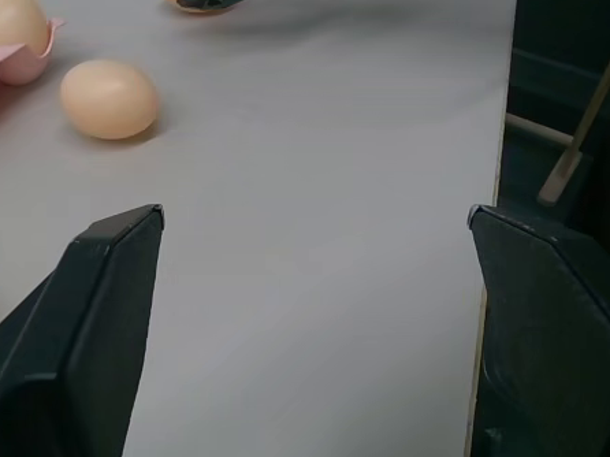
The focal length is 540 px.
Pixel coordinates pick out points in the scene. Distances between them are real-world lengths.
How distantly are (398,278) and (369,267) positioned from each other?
0.012m

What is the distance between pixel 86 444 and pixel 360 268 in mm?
160

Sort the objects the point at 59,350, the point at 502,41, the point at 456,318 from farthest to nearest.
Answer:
1. the point at 502,41
2. the point at 456,318
3. the point at 59,350

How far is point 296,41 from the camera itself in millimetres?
338

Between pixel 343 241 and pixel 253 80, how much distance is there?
0.131m

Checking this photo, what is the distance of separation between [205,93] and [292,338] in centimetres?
16.2

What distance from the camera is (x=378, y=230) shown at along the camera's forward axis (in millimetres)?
231

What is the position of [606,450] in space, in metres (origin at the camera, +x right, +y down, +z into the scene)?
(0.037, 0.027, 0.070)

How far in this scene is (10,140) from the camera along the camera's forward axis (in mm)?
263

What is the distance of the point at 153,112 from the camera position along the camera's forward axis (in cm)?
26.1

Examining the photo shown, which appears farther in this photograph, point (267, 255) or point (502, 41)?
point (502, 41)

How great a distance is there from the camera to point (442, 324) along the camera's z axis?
7.91 inches

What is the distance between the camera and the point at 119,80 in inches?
9.80

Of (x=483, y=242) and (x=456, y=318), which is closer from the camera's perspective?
(x=483, y=242)

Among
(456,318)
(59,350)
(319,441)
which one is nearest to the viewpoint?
(59,350)

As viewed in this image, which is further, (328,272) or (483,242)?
(328,272)

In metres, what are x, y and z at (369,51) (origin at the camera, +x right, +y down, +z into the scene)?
(0.040, -0.110, 0.333)

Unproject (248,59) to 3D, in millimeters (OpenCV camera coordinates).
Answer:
(-35, -104, 323)

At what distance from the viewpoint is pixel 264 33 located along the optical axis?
345 mm

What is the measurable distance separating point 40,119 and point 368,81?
0.184 m

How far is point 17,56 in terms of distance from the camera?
274 millimetres

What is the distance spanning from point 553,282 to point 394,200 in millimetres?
167

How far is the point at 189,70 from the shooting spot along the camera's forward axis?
31.3 centimetres
